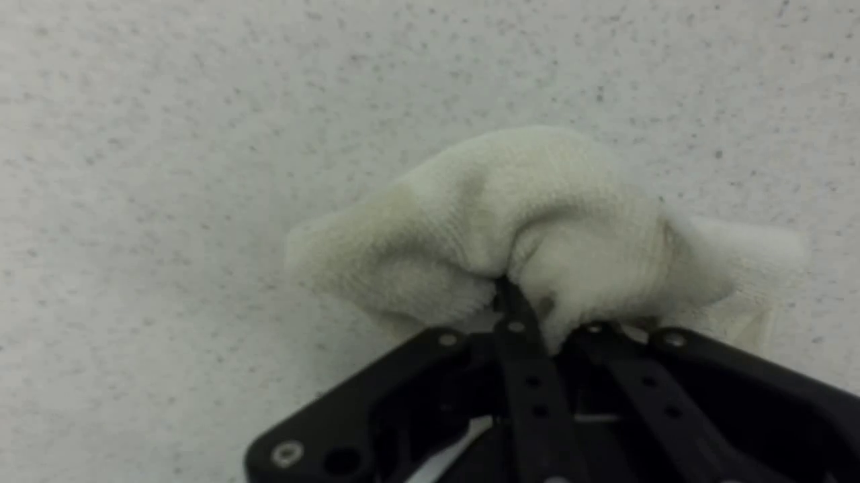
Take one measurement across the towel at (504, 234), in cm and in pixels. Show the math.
Physical span ≈ 16.6 cm
Opposite edges: (322, 217), (804, 263)
Apparent span = √((804 − 322)² + (263 − 217)²) = 484 px
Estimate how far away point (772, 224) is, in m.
0.180
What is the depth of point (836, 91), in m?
0.162
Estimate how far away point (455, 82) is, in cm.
14.8
